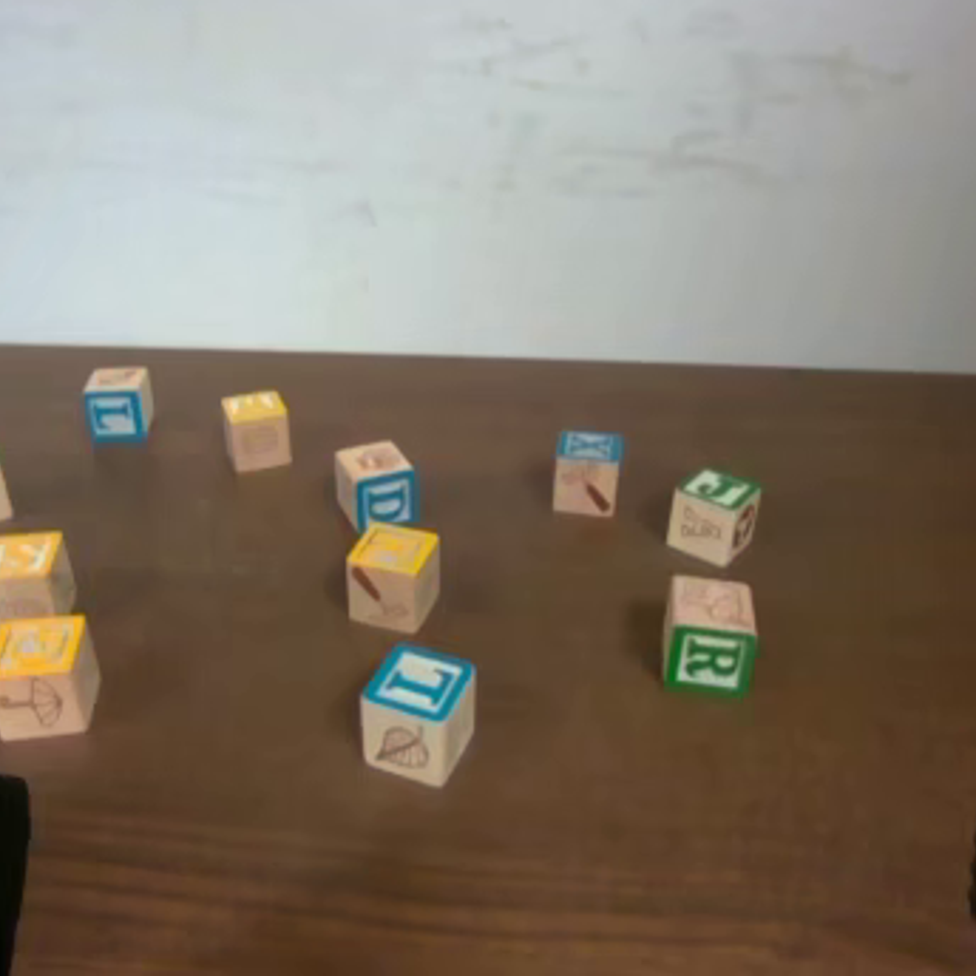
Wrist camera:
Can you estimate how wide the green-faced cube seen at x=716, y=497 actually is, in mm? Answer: 39 mm, roughly.
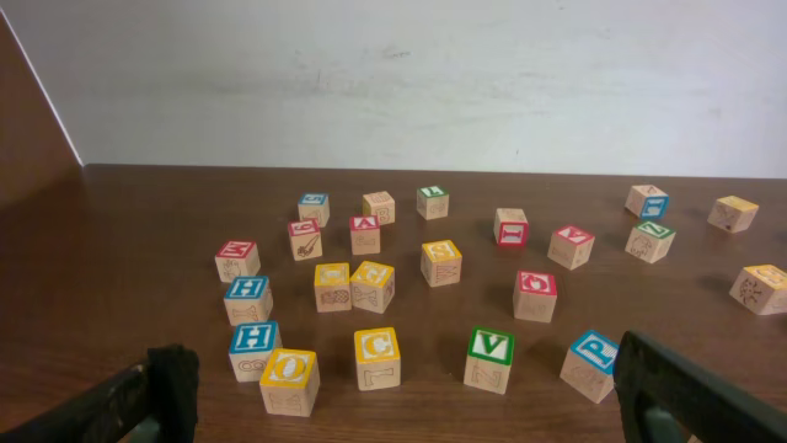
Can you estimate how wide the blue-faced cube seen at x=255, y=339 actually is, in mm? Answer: 29 mm, roughly.
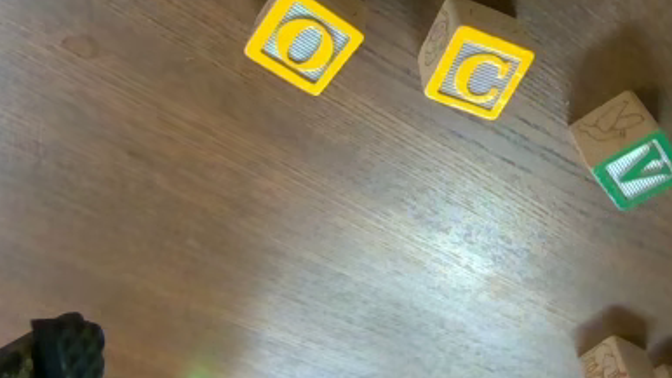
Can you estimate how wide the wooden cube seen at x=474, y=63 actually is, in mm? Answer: 37 mm, roughly.
